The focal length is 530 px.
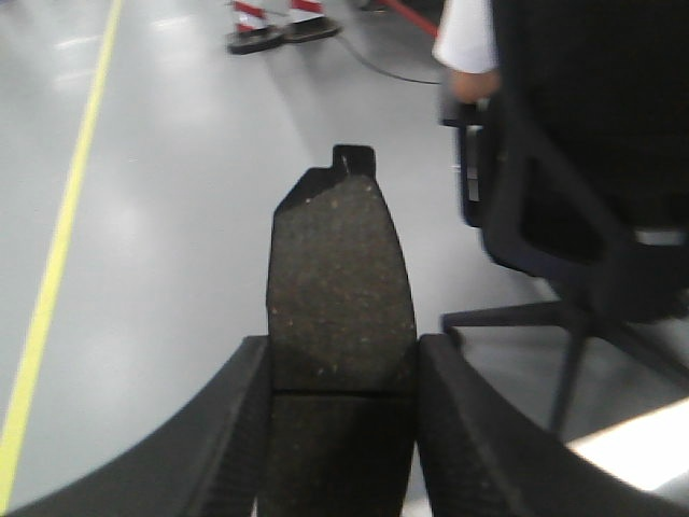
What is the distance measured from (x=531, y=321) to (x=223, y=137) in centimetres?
168.6

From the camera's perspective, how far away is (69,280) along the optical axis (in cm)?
175.2

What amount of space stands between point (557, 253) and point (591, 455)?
580mm

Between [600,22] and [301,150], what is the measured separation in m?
1.700

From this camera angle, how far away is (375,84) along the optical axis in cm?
271.3

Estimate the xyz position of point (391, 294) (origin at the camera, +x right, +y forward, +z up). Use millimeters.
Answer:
(12, 130, -13)

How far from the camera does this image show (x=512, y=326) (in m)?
1.392

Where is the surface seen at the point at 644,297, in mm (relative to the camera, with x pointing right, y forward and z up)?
(468, 836, -89)

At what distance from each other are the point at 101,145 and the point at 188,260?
3.630 feet

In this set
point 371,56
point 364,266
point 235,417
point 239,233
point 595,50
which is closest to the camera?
point 235,417

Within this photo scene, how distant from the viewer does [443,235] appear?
1.723m

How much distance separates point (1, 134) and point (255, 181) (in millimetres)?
1635

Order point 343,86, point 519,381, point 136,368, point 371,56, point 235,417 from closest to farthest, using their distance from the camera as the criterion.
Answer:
1. point 235,417
2. point 519,381
3. point 136,368
4. point 343,86
5. point 371,56

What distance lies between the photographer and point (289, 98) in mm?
2701

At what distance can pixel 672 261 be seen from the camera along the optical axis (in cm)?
78.0

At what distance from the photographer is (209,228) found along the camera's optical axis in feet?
6.202

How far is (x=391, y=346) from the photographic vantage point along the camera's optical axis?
12.1 centimetres

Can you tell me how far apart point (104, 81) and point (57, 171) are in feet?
3.608

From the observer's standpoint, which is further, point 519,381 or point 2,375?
point 2,375

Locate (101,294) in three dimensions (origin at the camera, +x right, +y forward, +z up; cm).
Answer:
(-76.0, 167.6, -16.9)

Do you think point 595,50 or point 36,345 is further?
point 36,345

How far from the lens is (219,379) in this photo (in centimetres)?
10.0

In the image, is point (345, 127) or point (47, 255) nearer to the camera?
point (47, 255)
